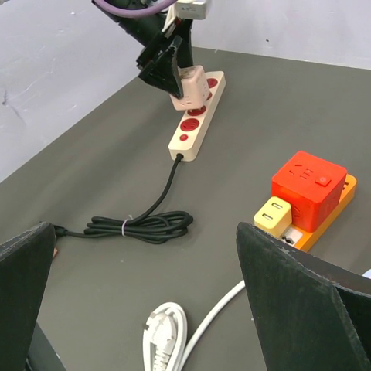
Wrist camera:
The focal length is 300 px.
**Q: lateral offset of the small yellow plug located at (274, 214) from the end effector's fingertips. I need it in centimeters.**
right by 14 cm

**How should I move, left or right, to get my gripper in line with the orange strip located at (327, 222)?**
right

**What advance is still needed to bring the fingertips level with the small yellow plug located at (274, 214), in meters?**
about 0.11 m

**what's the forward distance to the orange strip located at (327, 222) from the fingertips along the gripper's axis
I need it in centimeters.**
about 12 cm

